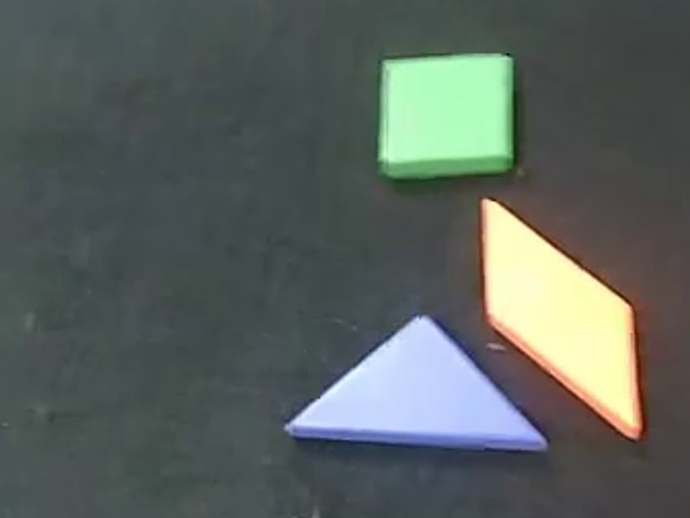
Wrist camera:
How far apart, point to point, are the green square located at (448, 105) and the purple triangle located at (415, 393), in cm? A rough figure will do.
8
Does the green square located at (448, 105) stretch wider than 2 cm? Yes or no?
yes
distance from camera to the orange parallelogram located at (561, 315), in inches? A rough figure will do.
9
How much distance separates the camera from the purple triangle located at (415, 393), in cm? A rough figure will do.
23
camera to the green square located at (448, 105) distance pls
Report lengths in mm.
257
